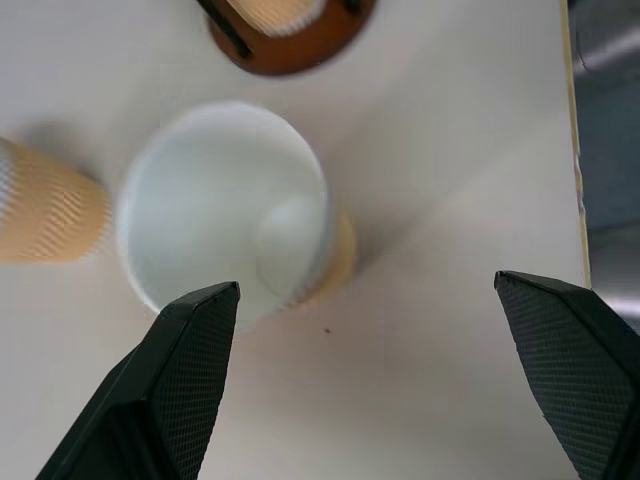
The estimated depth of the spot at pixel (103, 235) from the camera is 24.1 centimeters.
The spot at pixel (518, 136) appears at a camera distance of 18.2 centimeters.
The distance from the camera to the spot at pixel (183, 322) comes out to 7.3 centimeters.
